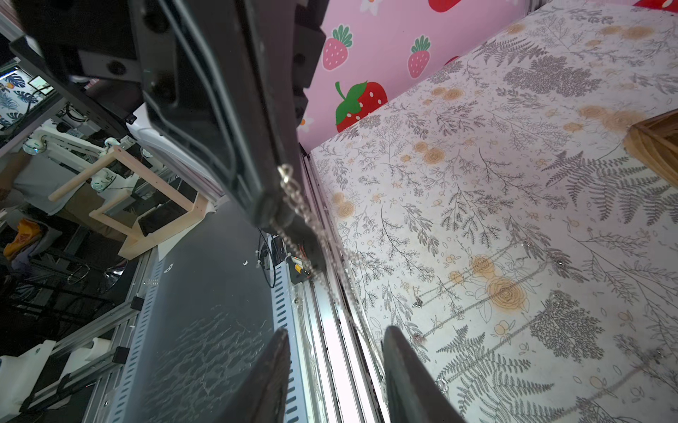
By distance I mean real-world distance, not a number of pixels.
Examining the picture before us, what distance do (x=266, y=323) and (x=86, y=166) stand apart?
3.705 ft

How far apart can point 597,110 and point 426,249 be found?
34.8 cm

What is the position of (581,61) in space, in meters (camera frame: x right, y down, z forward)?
(0.467, -0.256, 0.447)

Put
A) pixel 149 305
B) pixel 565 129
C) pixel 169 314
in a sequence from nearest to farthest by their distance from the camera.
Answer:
pixel 565 129
pixel 169 314
pixel 149 305

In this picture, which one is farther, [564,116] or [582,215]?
[564,116]

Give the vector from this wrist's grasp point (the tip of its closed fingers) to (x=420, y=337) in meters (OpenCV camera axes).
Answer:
(0.112, 0.110, 0.217)

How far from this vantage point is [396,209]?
1.447 feet

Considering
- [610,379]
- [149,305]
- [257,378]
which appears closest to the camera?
[257,378]

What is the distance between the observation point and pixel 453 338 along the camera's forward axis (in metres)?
0.297

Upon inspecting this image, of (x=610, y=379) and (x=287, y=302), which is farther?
(x=287, y=302)

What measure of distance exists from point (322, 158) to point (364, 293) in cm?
36.4

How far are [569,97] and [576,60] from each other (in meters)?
0.104

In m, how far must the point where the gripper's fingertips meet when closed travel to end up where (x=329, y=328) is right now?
0.304

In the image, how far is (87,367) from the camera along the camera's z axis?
52.5 cm

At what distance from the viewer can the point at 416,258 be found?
1.223 ft

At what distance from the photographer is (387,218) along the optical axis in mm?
439

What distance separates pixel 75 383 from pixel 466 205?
872 millimetres

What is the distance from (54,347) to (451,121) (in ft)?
3.695

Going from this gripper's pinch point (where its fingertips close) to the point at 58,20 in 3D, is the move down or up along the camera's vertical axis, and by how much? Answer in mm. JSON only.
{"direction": "up", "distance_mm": 105}

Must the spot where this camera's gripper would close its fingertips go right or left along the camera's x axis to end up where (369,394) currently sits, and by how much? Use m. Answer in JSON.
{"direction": "right", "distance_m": 0.045}

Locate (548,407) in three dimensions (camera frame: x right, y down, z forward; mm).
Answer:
(212, 185, 234)

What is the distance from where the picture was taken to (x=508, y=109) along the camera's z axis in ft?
1.501

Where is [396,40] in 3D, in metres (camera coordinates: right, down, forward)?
(0.159, -0.398, 0.610)

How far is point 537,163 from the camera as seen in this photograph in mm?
374

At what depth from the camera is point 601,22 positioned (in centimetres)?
47.9

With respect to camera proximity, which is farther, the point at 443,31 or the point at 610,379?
the point at 443,31

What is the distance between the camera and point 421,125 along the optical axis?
53.9 centimetres
